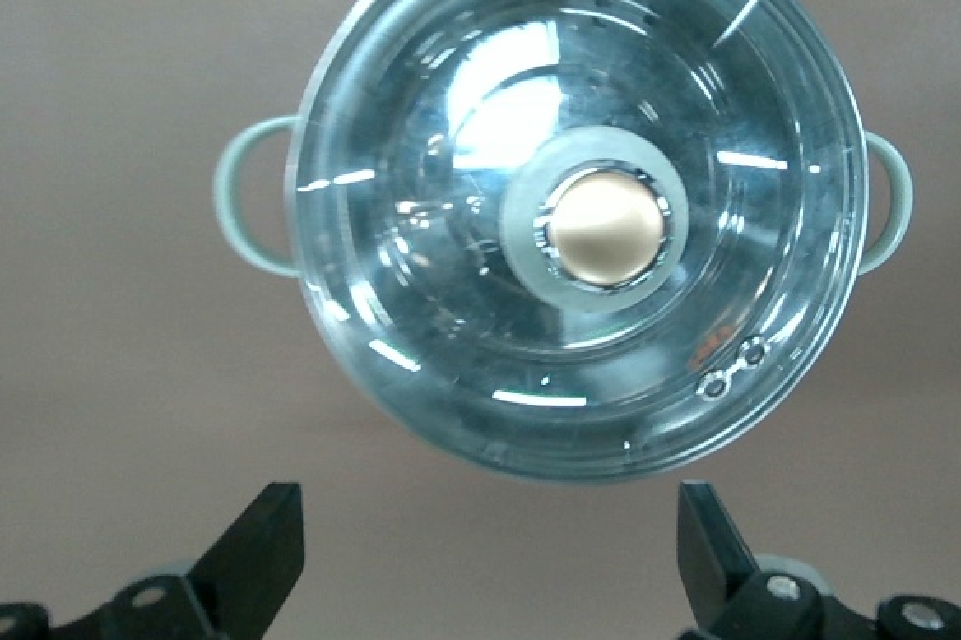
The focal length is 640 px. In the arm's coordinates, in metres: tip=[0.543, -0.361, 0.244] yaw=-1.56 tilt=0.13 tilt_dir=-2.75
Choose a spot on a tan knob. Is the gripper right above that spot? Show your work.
Tan knob: at (611, 226)
Spot straight below the gripper: (496, 270)
Error right in the image ≈ 0.041 m
Error up in the image ≈ 0.060 m
Image right, in the arm's axes = (cos(yaw), sin(yaw)) = (cos(-1.56), sin(-1.56)) = (0.011, -1.000)
Image up, in the arm's axes = (-sin(yaw), cos(yaw)) = (1.000, 0.011)
Move = error right × image right + error up × image up = 0.041 × (0.011, -1.000) + 0.060 × (1.000, 0.011) = (0.060, -0.040) m
Goal = tip + move = (0.543, -0.361) + (0.060, -0.040) = (0.603, -0.401) m
Length of the move = √(0.060² + (-0.040)²) = 0.072 m
Lined up (within 0.02 m)? 0.072 ≥ 0.02, so no
